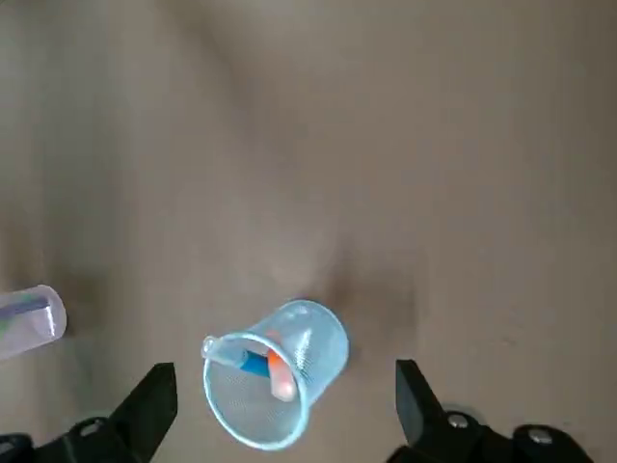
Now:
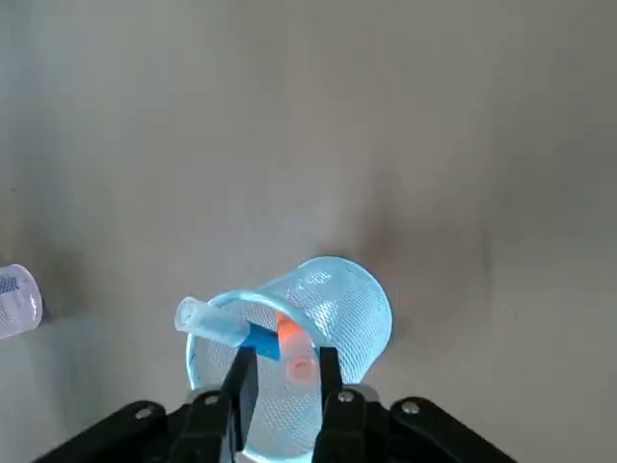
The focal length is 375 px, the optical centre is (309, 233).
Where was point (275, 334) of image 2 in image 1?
[265, 358]
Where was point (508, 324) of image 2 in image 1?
[426, 354]
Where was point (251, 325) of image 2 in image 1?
[248, 353]
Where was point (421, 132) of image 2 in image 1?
[371, 218]
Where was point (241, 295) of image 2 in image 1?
[243, 336]
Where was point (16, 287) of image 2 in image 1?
[44, 306]
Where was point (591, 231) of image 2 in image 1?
[477, 296]
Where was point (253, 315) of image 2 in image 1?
[249, 346]
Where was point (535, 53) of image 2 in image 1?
[444, 176]
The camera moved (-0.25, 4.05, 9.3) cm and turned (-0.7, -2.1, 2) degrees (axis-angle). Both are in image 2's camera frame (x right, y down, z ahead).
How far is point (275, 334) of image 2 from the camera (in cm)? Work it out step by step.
Same point in image 1: (265, 358)
Lens distortion: small
Without the rotation = (265, 358) rotated by (0.7, 2.1, -2) degrees = (283, 354)
Disparity in y = 354 - 334 = 20 px
Pixels from centre = 354 - 233 = 121 px
Depth = (focal length * move down - pixels from centre * move ahead) / disparity = (375 * 4.05 - 121 * 9.3) / 20 = (1518.75 - 1125.3) / 20 = 393.45 / 20 = 19.7 cm
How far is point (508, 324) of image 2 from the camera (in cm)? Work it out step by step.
Same point in image 1: (426, 354)
Lens distortion: small
Without the rotation = (426, 354) rotated by (0.7, 2.1, -2) degrees = (445, 346)
Disparity in x = 445 - 508 = -63 px
Pixels from centre = 445 - 309 = 136 px
Depth = (focal length * move right - pixels from centre * move ahead) / disparity = (375 * (-0.25) - 136 * 9.3) / (-63) = (-93.75 - 1264.8) / (-63) = -1358.55 / (-63) = 21.6 cm
